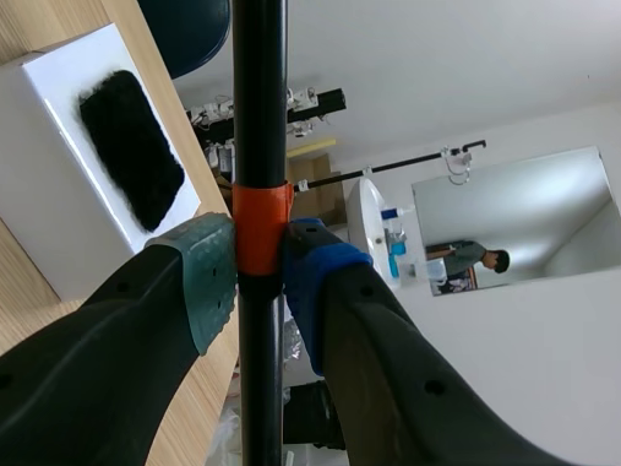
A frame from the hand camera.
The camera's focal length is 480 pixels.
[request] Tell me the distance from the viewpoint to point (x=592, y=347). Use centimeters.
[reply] about 228.2 centimeters
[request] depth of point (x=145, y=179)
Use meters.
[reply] about 0.321 meters
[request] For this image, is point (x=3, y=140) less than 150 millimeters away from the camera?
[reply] no
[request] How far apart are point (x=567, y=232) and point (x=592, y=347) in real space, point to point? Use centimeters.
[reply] about 57.0 centimeters
